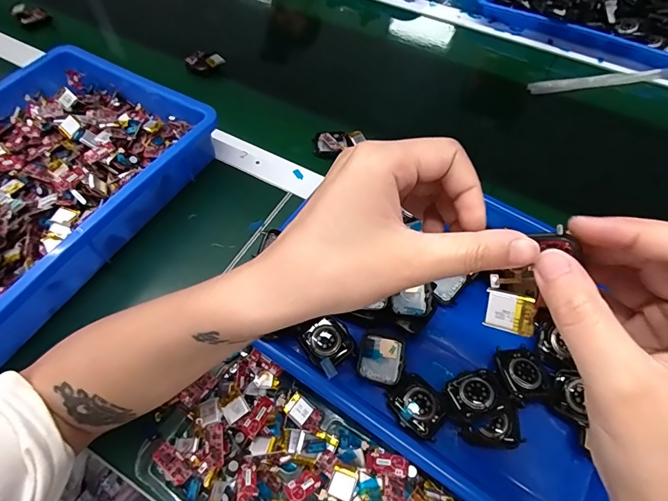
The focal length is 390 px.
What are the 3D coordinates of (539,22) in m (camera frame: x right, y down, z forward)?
(0.320, -0.356, 0.611)

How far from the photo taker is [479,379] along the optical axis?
30.6 centimetres

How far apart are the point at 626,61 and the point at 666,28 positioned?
0.058 meters

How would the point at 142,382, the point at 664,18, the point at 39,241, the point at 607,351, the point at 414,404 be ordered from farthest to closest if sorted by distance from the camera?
the point at 664,18 > the point at 39,241 > the point at 414,404 > the point at 142,382 > the point at 607,351

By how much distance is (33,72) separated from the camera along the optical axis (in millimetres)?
487

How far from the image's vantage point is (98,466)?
0.751 meters

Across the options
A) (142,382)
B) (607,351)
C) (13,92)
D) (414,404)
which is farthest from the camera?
(13,92)

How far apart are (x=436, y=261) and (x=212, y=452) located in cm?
22.9

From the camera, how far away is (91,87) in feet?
1.634

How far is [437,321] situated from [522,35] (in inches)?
21.22

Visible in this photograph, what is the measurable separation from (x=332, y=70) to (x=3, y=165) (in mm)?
1545

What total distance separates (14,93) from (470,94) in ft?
3.338

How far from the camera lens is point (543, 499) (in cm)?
27.9

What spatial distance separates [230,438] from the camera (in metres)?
0.296

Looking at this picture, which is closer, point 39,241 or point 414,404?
point 414,404

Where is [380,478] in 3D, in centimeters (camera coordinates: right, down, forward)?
(3.2, 15.8, 27.2)

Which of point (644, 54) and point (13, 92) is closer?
point (13, 92)

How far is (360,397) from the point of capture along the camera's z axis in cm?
31.2

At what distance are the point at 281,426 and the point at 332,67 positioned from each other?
5.674ft

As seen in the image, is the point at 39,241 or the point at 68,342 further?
the point at 39,241

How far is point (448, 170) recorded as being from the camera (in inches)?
7.03

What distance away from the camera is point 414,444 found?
29.0cm

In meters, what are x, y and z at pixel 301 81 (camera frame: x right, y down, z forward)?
(-0.142, -0.728, 1.691)
